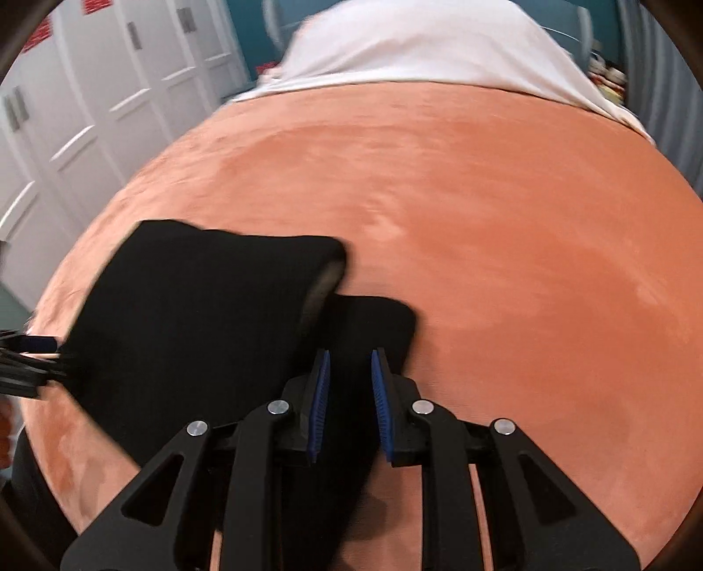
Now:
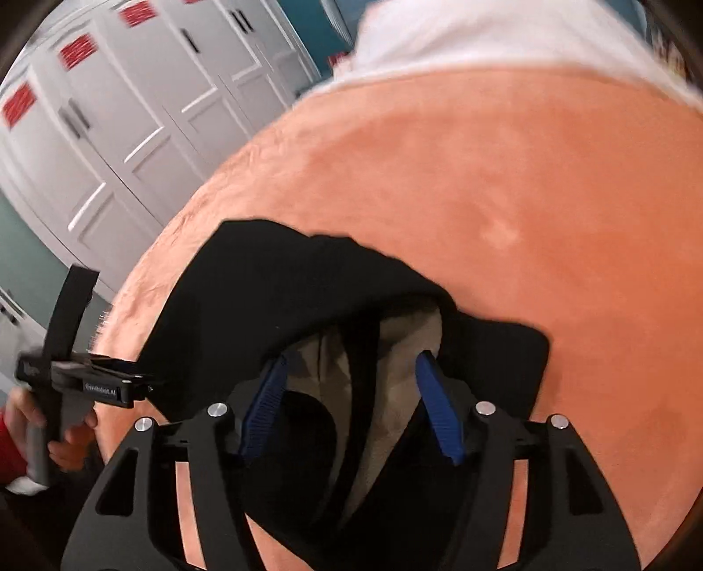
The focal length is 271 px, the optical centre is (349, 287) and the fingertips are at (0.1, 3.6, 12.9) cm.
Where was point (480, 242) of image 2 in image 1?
[363, 239]
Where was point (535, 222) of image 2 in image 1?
[420, 221]
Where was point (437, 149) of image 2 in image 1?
[339, 157]
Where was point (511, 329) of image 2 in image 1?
[377, 303]
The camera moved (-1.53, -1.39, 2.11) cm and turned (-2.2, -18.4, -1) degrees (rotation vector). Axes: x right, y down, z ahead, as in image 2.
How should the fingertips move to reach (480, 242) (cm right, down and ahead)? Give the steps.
Same point in image 1: (363, 239)
Lens distortion: too large to triangulate
Depth by eye ≈ 18.2 cm
Right of the camera ≈ 9.7 cm
Down from the camera ≈ -3.4 cm
From the fingertips = (right, down, depth) - fingertips = (9.7, -3.4, 18.2) - (0.1, 3.6, 12.9) = (9.6, -7.0, 5.3) cm
Between the fingers? no
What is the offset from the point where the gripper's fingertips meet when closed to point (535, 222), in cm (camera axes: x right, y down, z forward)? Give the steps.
Same point in image 1: (420, 221)
Lens distortion: too large to triangulate
Depth by eye ≈ 16.7 cm
Right of the camera ≈ 14.3 cm
Down from the camera ≈ -5.0 cm
From the fingertips = (right, down, depth) - fingertips = (14.3, -5.0, 16.7) - (0.1, 3.6, 12.9) = (14.2, -8.6, 3.8) cm
Between the fingers? no
